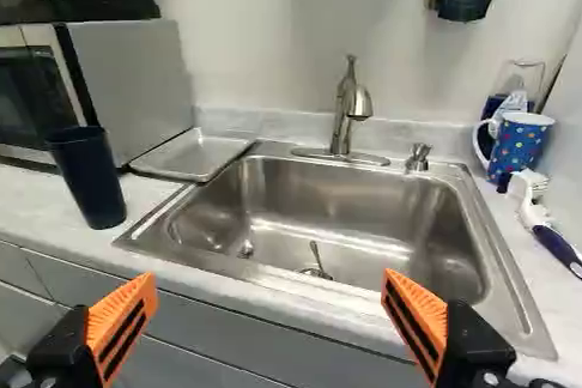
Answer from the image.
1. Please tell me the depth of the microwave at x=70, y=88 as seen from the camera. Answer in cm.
approx. 54.1cm
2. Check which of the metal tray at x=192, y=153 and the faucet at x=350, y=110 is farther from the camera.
the metal tray
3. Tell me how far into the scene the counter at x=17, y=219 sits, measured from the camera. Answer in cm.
approx. 55.7cm
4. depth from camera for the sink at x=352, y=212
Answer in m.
approx. 0.775m
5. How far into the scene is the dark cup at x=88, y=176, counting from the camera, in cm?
approx. 46.4cm
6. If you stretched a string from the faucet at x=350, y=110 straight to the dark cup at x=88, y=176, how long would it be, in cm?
approx. 46.7cm
